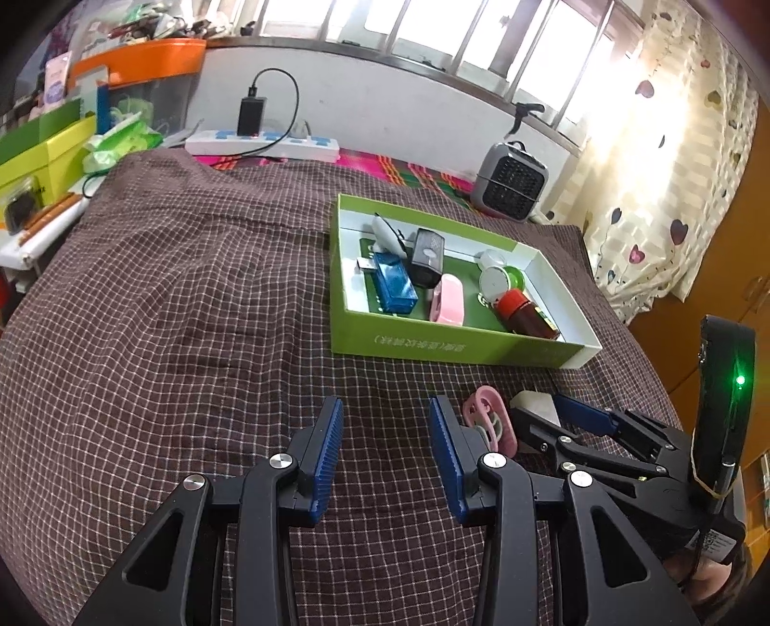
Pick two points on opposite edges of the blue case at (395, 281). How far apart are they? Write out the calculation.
True size ≈ 2.5 cm
Opposite edges: (376, 287), (409, 278)
Size in the image = √((409 − 376)² + (287 − 278)²) = 34 px
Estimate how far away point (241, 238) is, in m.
0.22
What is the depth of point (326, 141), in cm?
41.7
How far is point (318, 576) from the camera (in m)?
0.09
